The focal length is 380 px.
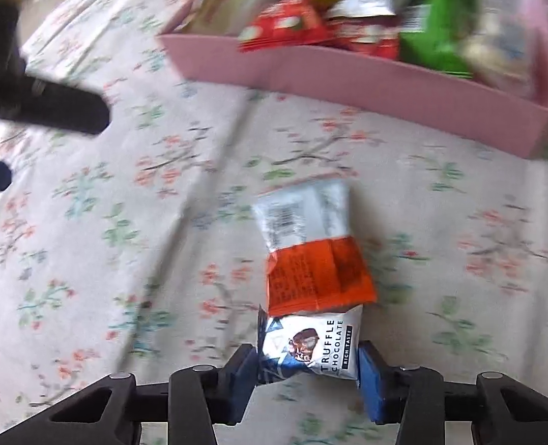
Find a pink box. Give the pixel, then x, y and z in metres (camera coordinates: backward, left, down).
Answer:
(357, 84), at (-0.204, -0.046, -0.080)

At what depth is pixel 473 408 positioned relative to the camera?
0.238 feet

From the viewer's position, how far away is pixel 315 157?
0.697 ft

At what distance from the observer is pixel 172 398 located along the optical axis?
76 mm

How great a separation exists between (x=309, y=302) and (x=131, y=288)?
108 mm

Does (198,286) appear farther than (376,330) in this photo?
Yes

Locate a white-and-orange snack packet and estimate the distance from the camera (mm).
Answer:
[312,249], 167 mm

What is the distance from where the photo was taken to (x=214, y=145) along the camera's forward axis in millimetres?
227

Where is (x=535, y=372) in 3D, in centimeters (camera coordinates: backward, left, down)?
(-14.0, -12.4, 7.0)

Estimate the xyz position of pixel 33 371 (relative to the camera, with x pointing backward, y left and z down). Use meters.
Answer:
(-0.189, 0.152, 0.087)

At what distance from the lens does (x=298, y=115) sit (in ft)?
0.748

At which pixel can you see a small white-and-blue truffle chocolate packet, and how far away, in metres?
(309, 346), 0.130 metres

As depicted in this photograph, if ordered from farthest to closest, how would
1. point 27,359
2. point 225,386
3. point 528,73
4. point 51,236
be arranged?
point 51,236
point 27,359
point 528,73
point 225,386

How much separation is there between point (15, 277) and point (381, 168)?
252 millimetres

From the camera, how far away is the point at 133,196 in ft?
0.733

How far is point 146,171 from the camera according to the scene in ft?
0.753

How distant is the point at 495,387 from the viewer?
0.234 ft

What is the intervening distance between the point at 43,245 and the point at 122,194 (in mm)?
71

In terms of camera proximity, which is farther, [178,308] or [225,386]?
[178,308]

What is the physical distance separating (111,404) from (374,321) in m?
0.128
